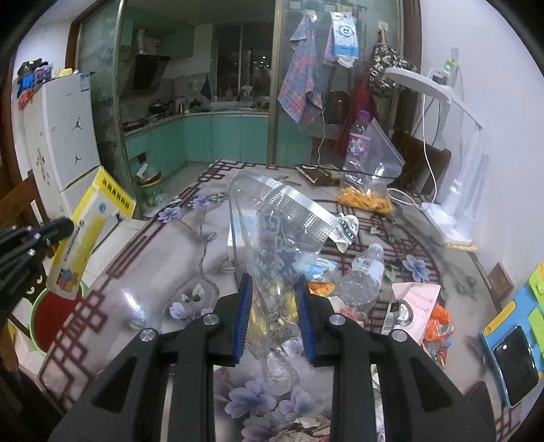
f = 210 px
Please report the distance between the lens and the flowered tablecloth at 177,245.
1) 58.5 cm
2) 36.9 cm
2
Tell me which of the pink packet at 408,306 and the spot at 300,310 sits nearer to the lens.
1) the pink packet at 408,306
2) the spot at 300,310
2
88 cm — is the purple label at 359,139 closer than that to the camera?
1) Yes
2) No
1
i need the depth for the spot at 282,170
1) 118.2 cm
2) 40.7 cm
3) 69.4 cm
3
Which of these is closer to the viewer: the spot at 269,286 or the spot at 214,344?
1) the spot at 269,286
2) the spot at 214,344
2
Estimate the camera's range to the spot at 256,75.
1) 486.3 cm
2) 246.1 cm
2
In this picture, how far from the camera is the spot at 422,324?
1) 19.4 cm
2) 37.4 cm
3) 72.3 cm
1
